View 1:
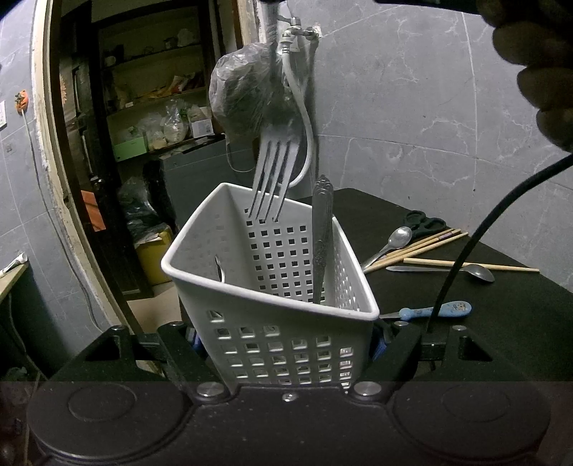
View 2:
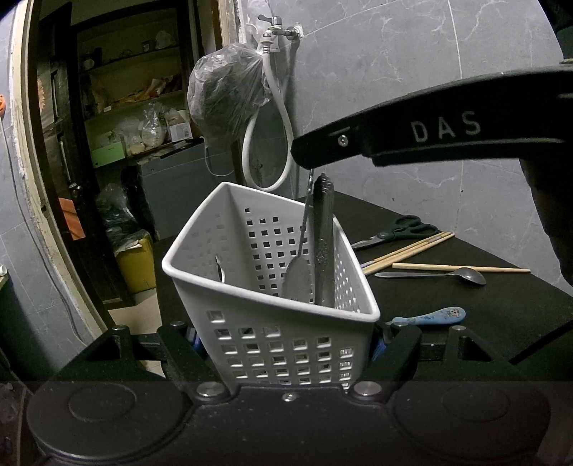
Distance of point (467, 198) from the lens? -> 371 millimeters
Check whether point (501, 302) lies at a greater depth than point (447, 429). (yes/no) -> Yes
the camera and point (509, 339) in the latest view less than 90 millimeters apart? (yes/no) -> No
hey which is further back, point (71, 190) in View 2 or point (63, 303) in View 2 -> Point (71, 190) in View 2
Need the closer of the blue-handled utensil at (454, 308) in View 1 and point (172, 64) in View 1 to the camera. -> The blue-handled utensil at (454, 308) in View 1
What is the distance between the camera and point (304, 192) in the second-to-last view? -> 932 millimeters
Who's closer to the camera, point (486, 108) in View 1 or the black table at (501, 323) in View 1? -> The black table at (501, 323) in View 1
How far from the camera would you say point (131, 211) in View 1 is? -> 1508 millimeters
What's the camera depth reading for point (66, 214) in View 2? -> 1156 millimeters
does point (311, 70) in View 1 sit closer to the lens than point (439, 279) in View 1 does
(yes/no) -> No
